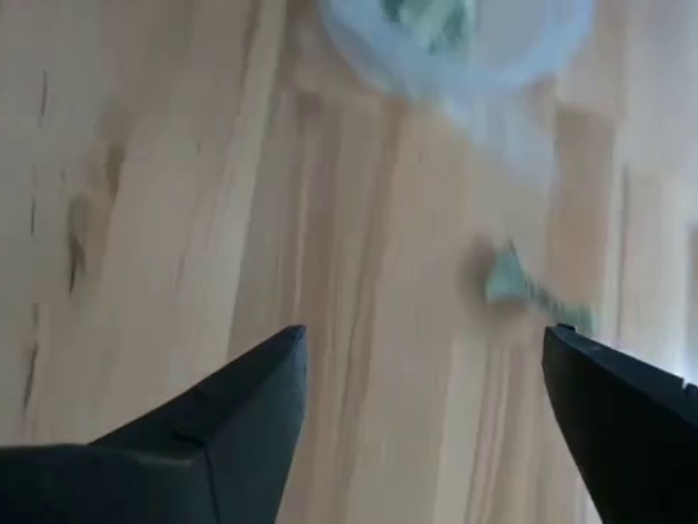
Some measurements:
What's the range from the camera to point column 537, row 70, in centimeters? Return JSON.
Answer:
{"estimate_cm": 22}
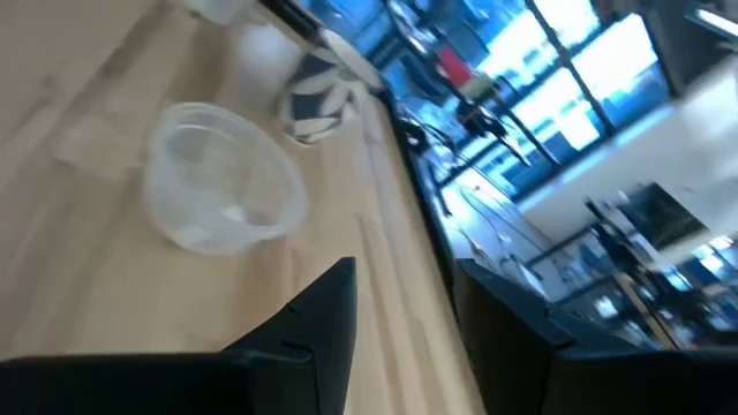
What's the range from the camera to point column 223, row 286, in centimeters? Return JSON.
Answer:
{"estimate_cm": 24}
